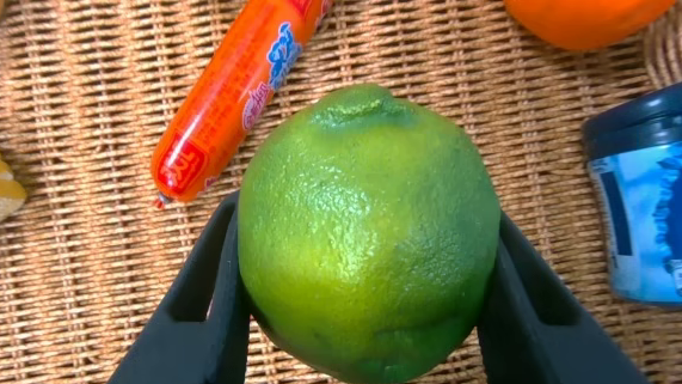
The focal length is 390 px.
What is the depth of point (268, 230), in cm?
8.7
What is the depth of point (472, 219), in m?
0.088
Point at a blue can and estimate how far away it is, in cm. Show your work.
Location: (653, 190)
Edge pixels: (647, 95), (647, 303)
Size in the image = 303 - 95 = 208 px
Real size ~ 8.1 cm
Depth = focal length * real size / size in the image = 390 * 8.1 / 208 = 15.2 cm
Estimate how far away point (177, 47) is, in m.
0.185
